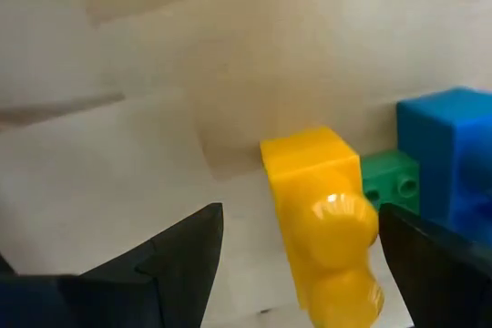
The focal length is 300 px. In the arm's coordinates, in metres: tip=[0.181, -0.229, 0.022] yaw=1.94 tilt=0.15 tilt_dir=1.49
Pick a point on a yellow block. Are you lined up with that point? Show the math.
Yellow block: pixel (318, 227)
Spot straight below the gripper: (304, 218)
Offset right in the image: about 0.000 m
Offset up in the image: about 0.009 m, after correcting for the viewing angle (in raw pixels, the point is below the landing spot)
Image right, in the arm's axes = (cos(yaw), sin(yaw)) = (cos(1.94), sin(1.94)) = (-0.361, 0.933)
Image up, in the arm's axes = (-sin(yaw), cos(yaw)) = (-0.933, -0.361)
Move = offset right * image right + offset up * image up = 0.000 * (-0.361, 0.933) + 0.009 * (-0.933, -0.361) = (-0.008, -0.003) m
New position = tip + move = (0.181, -0.229) + (-0.008, -0.003) = (0.173, -0.232) m
Distance to move = sqrt((-0.008)^2 + (-0.003)^2) = 0.009 m
Lined up (within 0.02 m)? 0.009 < 0.02, so yes
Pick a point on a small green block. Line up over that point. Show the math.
Small green block: pixel (390, 180)
Spot straight below the gripper: (304, 218)
Offset right in the image: about 0.039 m
Offset up in the image: about 0.006 m
Image right, in the arm's axes = (cos(yaw), sin(yaw)) = (cos(1.94), sin(1.94)) = (-0.361, 0.933)
Image up, in the arm's axes = (-sin(yaw), cos(yaw)) = (-0.933, -0.361)
Move = offset right * image right + offset up * image up = 0.039 * (-0.361, 0.933) + 0.006 * (-0.933, -0.361) = (-0.020, 0.034) m
New position = tip + move = (0.181, -0.229) + (-0.020, 0.034) = (0.161, -0.195) m
Distance to move = sqrt((-0.020)^2 + 0.034^2) = 0.039 m
Lined up already (within 0.02 m)? 0.039 >= 0.02, so no
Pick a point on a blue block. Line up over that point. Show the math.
Blue block: pixel (466, 156)
Spot straight below the gripper: (304, 218)
Offset right in the image: about 0.056 m
Offset up in the image: about 0.023 m
Image right, in the arm's axes = (cos(yaw), sin(yaw)) = (cos(1.94), sin(1.94)) = (-0.361, 0.933)
Image up, in the arm's axes = (-sin(yaw), cos(yaw)) = (-0.933, -0.361)
Move = offset right * image right + offset up * image up = 0.056 * (-0.361, 0.933) + 0.023 * (-0.933, -0.361) = (-0.042, 0.044) m
New position = tip + move = (0.181, -0.229) + (-0.042, 0.044) = (0.139, -0.185) m
Distance to move = sqrt((-0.042)^2 + 0.044^2) = 0.061 m
Lined up already (within 0.02 m)? 0.061 >= 0.02, so no
